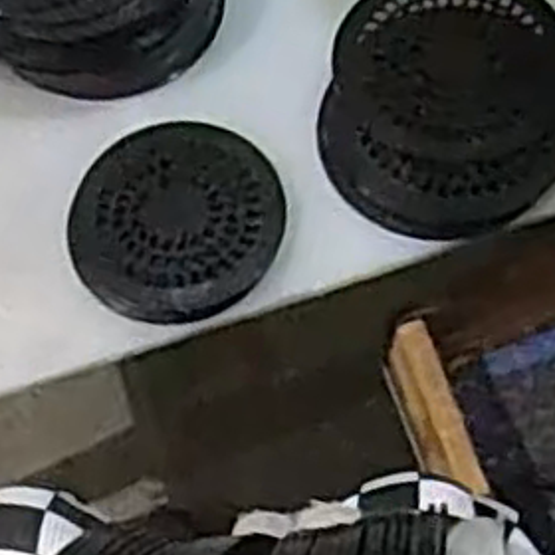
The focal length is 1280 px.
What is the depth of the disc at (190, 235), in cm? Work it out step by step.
Edge pixels: (66, 224), (286, 222)
Physical span ≈ 10.6 cm
Span in pixels = √((286 − 66)² + (224 − 222)²) = 220 px
Distance = focal length × physical span ÷ span in pixels = 1280 × 10.6 ÷ 220 = 61.7 cm
